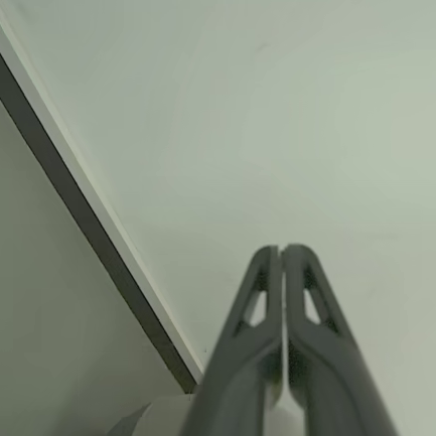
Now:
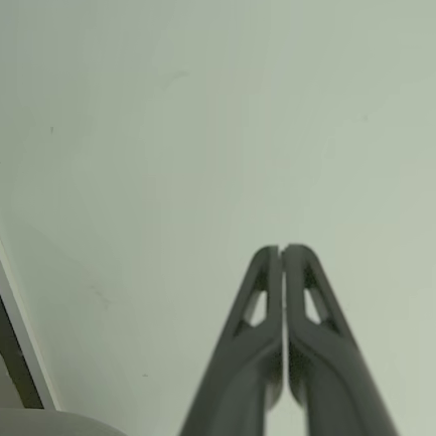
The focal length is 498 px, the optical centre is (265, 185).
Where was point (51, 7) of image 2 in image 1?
[128, 15]
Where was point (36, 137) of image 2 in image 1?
[142, 141]
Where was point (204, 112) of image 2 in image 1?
[290, 79]
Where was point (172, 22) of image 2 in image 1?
out of view
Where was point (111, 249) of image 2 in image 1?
[231, 233]
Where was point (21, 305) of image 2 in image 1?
[163, 300]
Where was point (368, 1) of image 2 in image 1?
out of view
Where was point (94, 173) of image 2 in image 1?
[200, 164]
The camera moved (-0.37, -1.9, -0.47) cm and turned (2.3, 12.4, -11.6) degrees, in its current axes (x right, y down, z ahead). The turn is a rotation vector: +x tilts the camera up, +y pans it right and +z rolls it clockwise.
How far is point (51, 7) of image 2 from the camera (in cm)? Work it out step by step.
Match in image 1: (128, 15)
Lens distortion: small
Corrected for the turn = (128, 15) rotated by (-2.3, -12.4, 11.6) degrees = (46, -12)
Disparity in y = -12 - 7 = -19 px
Pixels from centre = -12 - 185 = -197 px
Depth = (focal length * move down - pixels from centre * move ahead) / disparity = (498 * (-1.9) - (-197) * (-0.47)) / (-19) = (-946.2 - 92.59) / (-19) = -1038.79 / (-19) = 54.7 cm
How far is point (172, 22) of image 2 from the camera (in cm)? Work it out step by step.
Match in image 1: out of view, so can't triangulate
Depth: about 55.0 cm
